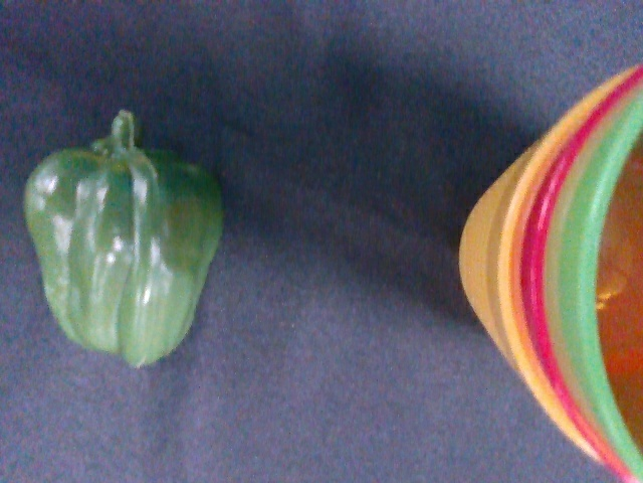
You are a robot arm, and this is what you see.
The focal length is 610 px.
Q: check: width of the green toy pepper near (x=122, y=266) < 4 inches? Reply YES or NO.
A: YES.
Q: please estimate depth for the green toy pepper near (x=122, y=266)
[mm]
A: 149 millimetres.
